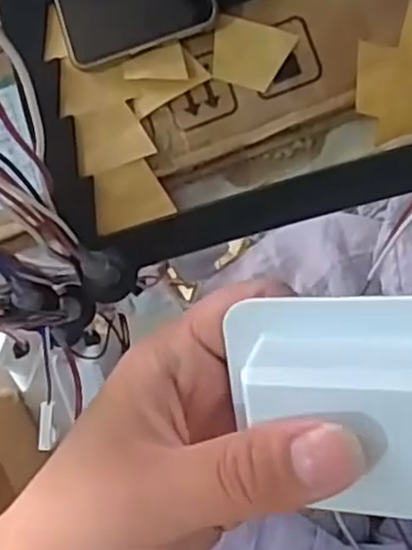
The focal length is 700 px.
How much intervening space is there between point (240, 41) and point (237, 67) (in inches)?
0.51

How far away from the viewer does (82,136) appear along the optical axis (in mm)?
357

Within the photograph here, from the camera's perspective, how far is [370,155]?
35.3 cm

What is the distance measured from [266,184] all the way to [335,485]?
0.213 m

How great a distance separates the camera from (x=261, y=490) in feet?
0.580

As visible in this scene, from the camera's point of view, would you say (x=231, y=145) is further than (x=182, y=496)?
Yes

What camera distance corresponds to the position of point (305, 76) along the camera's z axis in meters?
0.350

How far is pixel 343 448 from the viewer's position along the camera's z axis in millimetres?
175

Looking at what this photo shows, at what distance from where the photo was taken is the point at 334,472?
176mm

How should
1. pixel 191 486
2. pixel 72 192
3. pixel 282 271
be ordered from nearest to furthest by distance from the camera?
pixel 191 486 → pixel 72 192 → pixel 282 271

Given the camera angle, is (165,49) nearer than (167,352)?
No

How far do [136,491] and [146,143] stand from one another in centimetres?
20.9

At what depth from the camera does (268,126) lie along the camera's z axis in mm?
355

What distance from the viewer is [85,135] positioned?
0.357m

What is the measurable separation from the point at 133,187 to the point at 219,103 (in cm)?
6.0

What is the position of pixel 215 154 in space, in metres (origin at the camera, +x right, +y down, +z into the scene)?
(0.005, -0.061, 0.358)

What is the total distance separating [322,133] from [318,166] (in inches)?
0.65

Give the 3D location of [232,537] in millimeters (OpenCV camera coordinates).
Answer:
(12, 126, 342)

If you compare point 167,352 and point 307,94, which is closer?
point 167,352

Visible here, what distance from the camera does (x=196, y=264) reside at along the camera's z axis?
58.3 centimetres

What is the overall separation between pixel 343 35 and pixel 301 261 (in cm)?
15.5

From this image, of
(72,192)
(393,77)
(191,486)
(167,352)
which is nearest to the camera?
(191,486)

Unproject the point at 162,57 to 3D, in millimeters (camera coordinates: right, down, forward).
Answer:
(-22, -109, 352)
